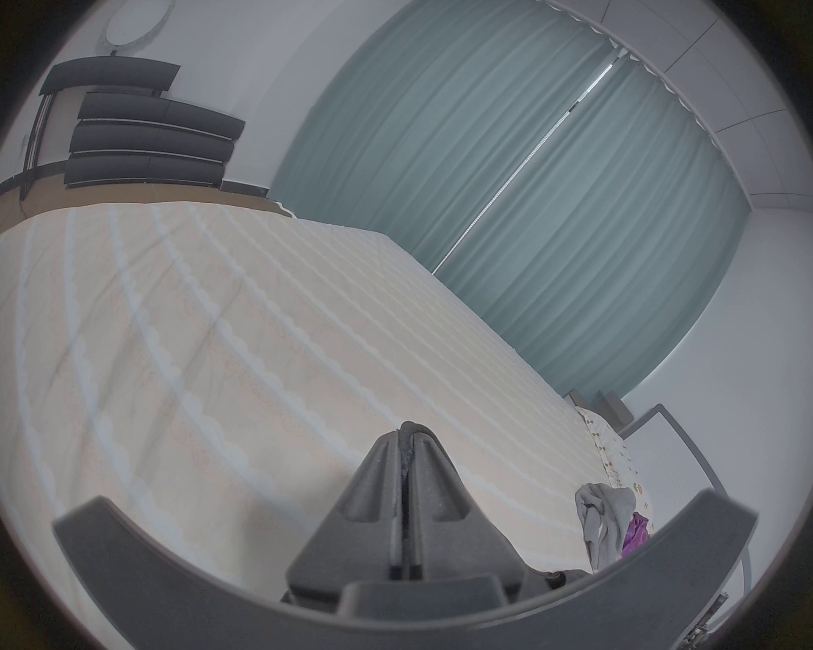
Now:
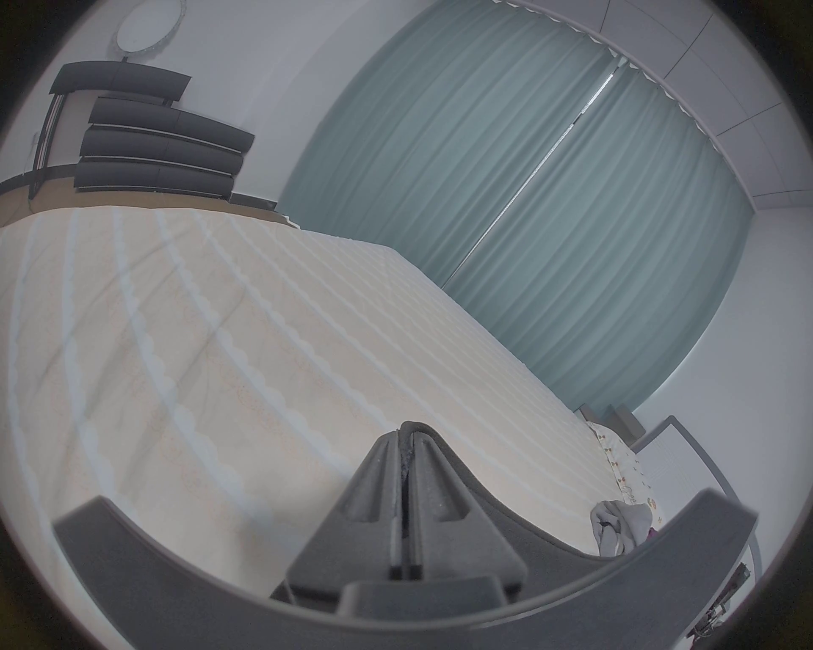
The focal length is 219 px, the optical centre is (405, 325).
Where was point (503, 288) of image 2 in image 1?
[495, 274]
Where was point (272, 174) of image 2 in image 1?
[263, 160]
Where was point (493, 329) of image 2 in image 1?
[485, 314]
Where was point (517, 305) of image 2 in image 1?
[509, 292]
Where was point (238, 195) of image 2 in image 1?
[229, 183]
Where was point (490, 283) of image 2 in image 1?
[482, 269]
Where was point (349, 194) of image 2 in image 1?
[341, 180]
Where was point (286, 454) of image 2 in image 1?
[286, 432]
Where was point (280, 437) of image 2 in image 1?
[280, 417]
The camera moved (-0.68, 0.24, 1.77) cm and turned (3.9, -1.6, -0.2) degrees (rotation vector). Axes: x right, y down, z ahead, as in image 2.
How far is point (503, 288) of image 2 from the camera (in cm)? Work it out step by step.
In image 1: (495, 274)
Lens distortion: small
With the camera's turn undone = (495, 274) rotated by (-3.9, 1.6, 0.2) degrees = (501, 289)
Shift in x = 501 - 503 = -2 px, too small to triangulate
Estimated depth ≈ 124.5 cm
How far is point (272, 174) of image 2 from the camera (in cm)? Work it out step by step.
In image 1: (263, 160)
Lens distortion: too large to triangulate
Estimated depth ≈ 143.0 cm
